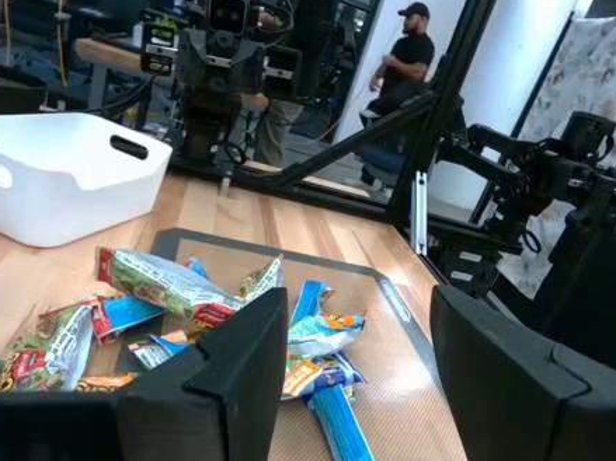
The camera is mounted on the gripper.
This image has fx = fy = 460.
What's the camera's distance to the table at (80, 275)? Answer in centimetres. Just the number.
40.5
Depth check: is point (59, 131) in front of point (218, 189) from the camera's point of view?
yes
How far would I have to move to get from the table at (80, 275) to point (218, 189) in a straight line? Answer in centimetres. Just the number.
33.2
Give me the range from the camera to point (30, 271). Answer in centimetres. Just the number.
38.9
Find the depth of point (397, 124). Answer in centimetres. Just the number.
74.3
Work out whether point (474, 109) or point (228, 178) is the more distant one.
point (474, 109)
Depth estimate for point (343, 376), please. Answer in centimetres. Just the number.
35.6
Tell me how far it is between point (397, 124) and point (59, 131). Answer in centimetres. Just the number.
48.8
